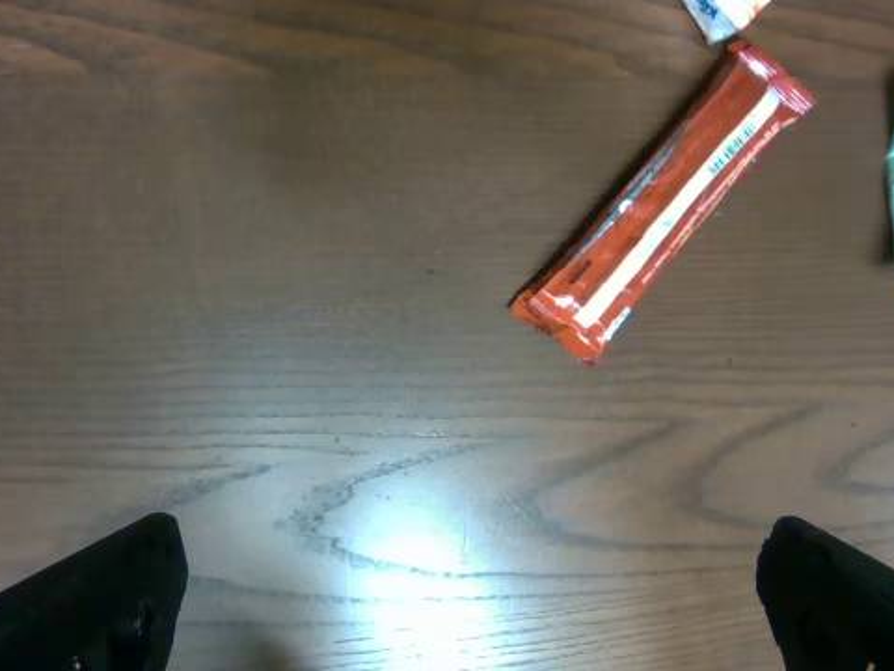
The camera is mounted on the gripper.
<question>How far is the orange packet at pixel (578, 304) from the end effector fingertips? Answer in mm. Number only.</question>
<answer>214</answer>
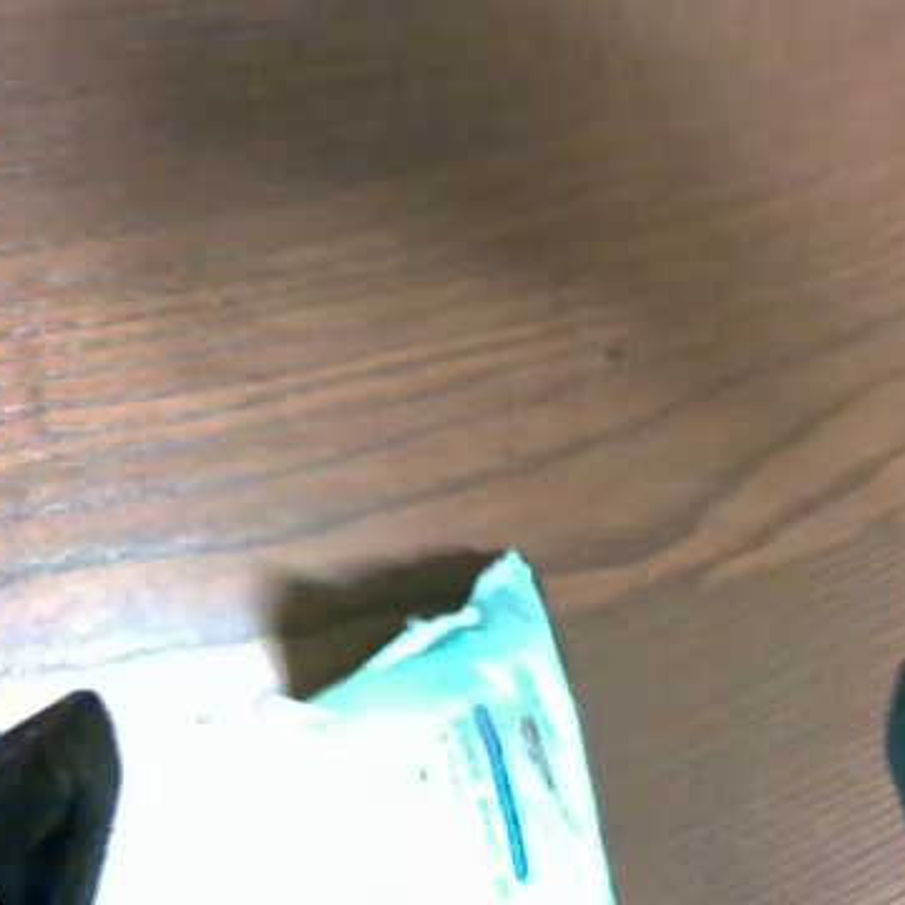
<question>How far is the pale green packet at pixel (456, 702) from the end effector fingertips? Answer in mm. Number only.</question>
<answer>135</answer>
